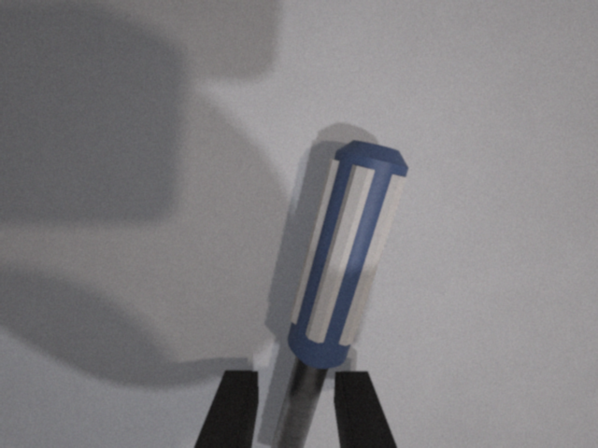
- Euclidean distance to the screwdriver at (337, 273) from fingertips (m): 0.043
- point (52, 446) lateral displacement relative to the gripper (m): left by 0.082
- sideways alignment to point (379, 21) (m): right by 0.019
